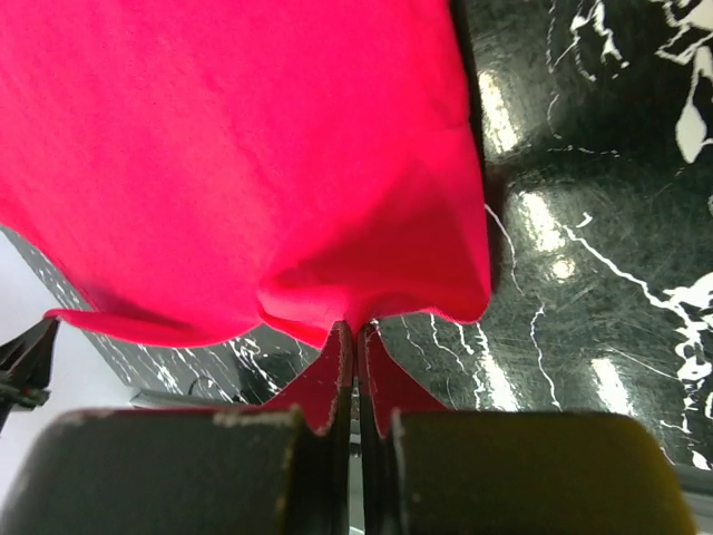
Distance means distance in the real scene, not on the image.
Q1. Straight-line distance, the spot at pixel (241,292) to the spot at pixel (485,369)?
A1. 0.177 meters

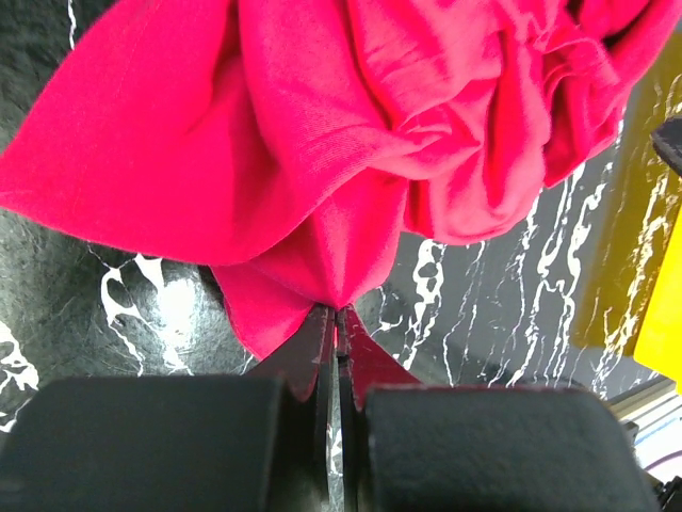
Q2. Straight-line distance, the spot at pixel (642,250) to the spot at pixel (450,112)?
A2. 0.344 meters

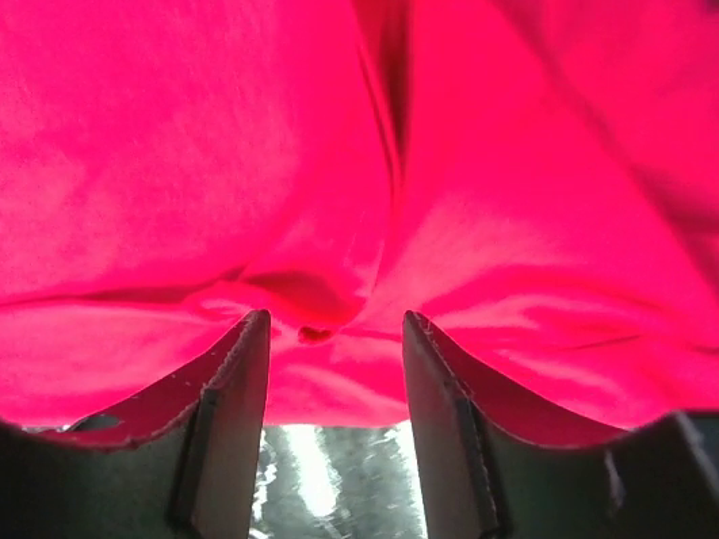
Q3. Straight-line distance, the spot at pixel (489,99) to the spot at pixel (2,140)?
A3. 0.230 meters

